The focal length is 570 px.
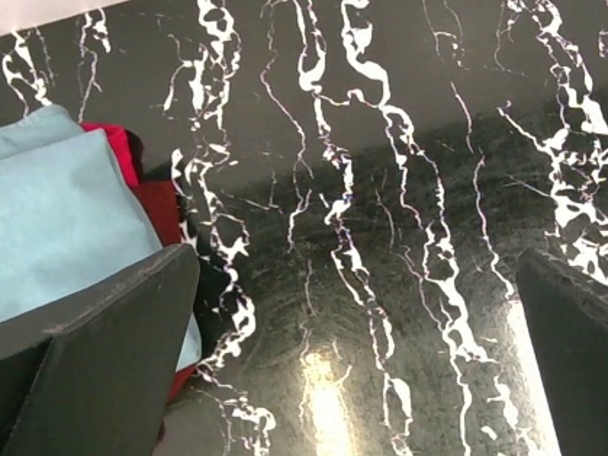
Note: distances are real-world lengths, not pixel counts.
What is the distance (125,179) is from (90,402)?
346mm

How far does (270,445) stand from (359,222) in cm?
17.1

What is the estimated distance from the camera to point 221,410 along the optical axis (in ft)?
1.397

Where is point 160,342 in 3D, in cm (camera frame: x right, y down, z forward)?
(-3.1, 2.5, 12.9)

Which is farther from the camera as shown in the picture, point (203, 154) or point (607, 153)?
point (203, 154)

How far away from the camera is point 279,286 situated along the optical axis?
0.421m

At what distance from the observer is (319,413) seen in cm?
41.2

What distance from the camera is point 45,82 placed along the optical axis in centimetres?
46.1

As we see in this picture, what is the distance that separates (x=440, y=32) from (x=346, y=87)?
8.1 cm

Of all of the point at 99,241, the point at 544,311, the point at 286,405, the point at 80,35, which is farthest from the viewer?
the point at 80,35

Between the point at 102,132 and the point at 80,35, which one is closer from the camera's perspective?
the point at 102,132

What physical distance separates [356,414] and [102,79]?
31.9cm

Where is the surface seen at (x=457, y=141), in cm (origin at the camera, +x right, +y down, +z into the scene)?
(11.2, -6.3, 39.9)

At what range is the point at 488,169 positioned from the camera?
394 millimetres

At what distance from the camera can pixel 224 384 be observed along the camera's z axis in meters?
0.426

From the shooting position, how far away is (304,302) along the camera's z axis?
41.7cm

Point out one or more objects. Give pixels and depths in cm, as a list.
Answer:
- red shirt (147, 192): 42.3 cm
- grey-blue shirt (13, 221): 35.9 cm

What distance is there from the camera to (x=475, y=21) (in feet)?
1.309
